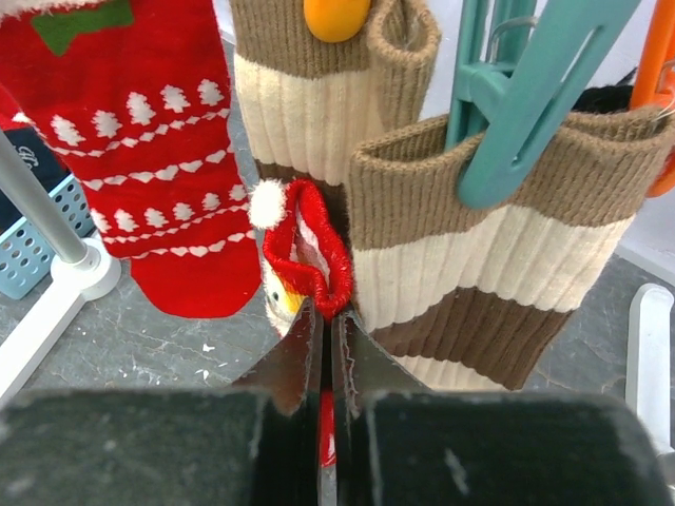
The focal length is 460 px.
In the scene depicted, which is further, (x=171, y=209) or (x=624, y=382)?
(x=624, y=382)

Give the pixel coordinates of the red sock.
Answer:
(309, 248)

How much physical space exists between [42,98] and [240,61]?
91 mm

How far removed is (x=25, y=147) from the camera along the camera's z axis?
0.429 m

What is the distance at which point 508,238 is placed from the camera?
0.111m

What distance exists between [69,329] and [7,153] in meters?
0.190

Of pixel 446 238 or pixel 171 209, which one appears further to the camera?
pixel 171 209

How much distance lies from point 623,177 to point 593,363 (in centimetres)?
42.5

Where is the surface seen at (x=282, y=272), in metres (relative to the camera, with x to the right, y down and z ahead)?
(-0.017, 0.006, 0.142)

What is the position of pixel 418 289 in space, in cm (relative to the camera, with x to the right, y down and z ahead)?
(2.1, 1.0, 12.0)

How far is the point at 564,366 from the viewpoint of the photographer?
443 millimetres

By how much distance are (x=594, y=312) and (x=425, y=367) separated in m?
0.402

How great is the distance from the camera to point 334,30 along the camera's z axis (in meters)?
0.097

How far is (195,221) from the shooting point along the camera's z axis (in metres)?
0.228

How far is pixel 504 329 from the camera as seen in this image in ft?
0.436

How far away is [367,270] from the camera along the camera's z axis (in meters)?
0.111

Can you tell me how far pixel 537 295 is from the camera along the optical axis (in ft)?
0.391

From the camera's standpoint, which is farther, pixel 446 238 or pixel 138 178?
pixel 138 178
